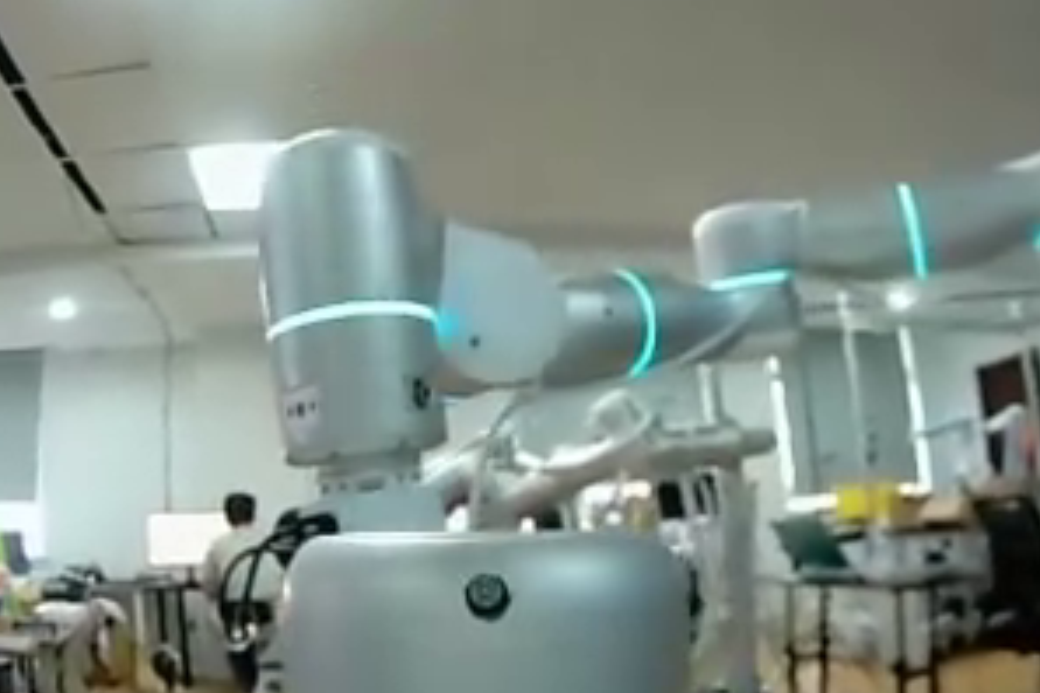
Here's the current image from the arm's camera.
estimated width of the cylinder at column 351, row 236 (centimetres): 10
